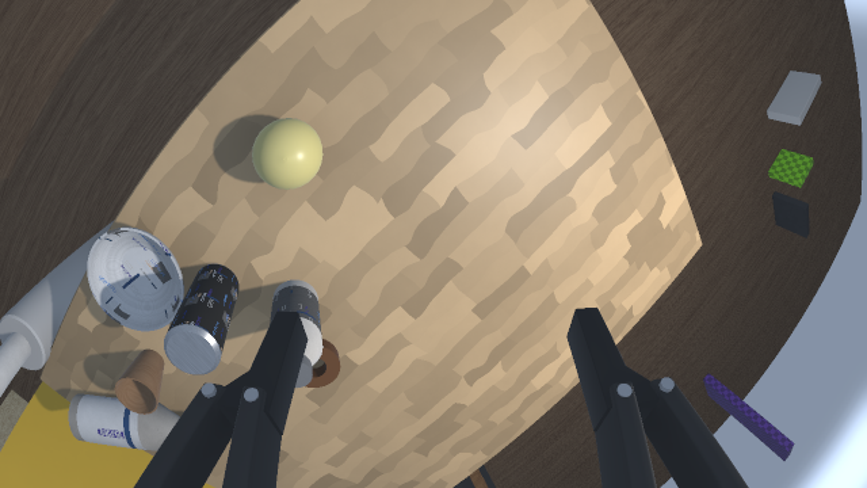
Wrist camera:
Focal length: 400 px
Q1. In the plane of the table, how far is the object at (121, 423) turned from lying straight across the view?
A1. Approximately 8°.

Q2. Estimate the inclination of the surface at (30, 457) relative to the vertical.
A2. Approximately 0°.

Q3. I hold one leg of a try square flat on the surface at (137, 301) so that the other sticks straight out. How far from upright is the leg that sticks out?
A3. Approximately 33°.

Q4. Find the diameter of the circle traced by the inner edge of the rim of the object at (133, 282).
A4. Approximately 11.7cm.

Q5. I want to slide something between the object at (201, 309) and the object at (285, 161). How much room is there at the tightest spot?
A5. Approximately 11.3cm.

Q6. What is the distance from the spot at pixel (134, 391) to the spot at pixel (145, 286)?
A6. Approximately 13.6cm.

